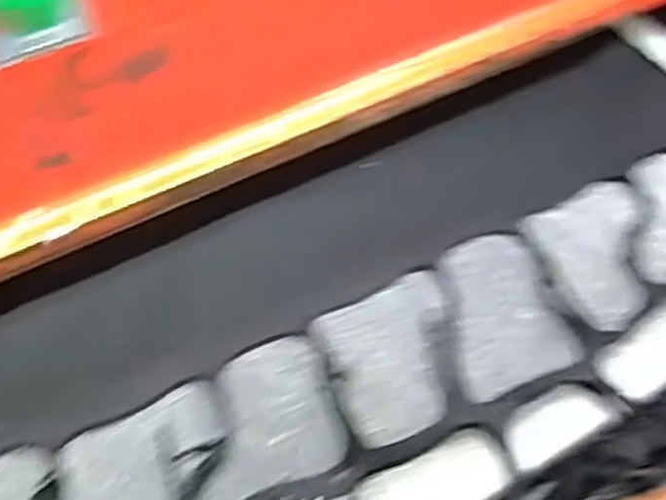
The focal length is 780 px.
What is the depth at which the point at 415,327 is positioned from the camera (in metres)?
0.582

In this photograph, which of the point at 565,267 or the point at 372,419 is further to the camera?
the point at 565,267

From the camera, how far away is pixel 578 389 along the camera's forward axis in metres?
0.543

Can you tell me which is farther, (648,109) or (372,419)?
(648,109)

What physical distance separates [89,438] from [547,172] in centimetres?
41.7

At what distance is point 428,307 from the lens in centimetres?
59.0

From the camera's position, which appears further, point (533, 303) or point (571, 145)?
point (571, 145)

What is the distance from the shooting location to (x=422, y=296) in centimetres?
59.6

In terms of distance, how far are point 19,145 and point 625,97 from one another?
508 millimetres

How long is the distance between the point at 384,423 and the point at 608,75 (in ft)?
1.273

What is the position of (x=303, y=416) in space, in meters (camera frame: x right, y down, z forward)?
(-0.020, 0.112, 0.524)

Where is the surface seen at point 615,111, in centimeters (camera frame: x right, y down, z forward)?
(24.7, -12.2, 69.0)

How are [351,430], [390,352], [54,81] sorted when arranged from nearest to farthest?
[54,81]
[351,430]
[390,352]

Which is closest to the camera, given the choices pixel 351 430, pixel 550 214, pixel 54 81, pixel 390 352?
pixel 54 81

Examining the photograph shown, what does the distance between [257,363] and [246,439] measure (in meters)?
0.059

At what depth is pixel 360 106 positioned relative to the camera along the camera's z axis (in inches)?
24.60

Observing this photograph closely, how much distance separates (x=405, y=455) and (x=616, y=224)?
0.268 metres

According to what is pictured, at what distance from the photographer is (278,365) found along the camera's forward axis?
55.6 cm

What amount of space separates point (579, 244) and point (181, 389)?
1.086ft

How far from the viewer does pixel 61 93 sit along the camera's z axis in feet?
1.583

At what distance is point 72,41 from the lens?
1.507 feet

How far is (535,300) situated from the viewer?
587 millimetres

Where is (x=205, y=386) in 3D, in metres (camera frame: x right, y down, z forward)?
(-0.090, 0.096, 0.544)
